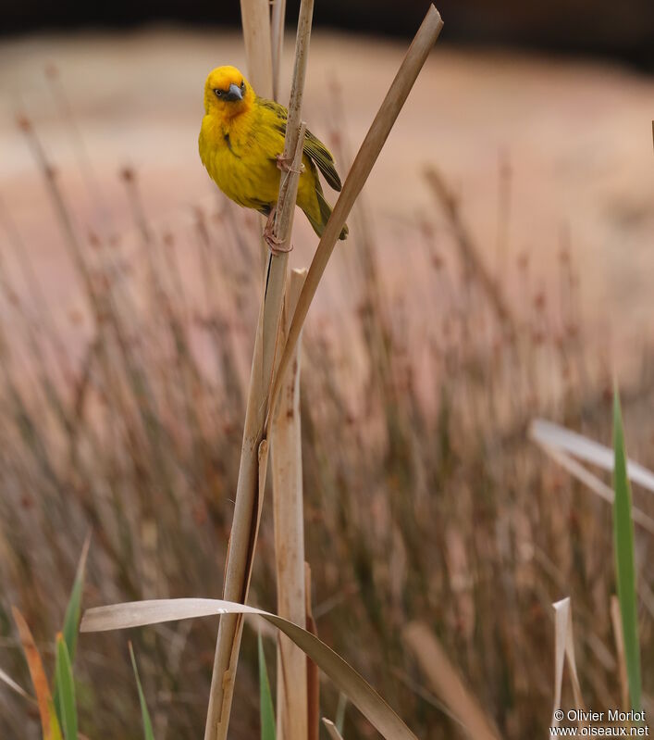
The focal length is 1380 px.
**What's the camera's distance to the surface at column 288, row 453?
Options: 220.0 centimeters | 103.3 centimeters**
103.3 centimeters

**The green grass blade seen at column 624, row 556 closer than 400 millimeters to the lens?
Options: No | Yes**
No

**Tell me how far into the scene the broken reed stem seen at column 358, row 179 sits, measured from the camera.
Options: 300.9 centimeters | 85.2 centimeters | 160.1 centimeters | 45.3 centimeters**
85.2 centimeters

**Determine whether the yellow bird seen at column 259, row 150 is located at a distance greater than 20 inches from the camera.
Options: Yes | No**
Yes

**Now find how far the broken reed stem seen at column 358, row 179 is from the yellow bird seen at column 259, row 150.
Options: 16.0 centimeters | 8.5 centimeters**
8.5 centimeters

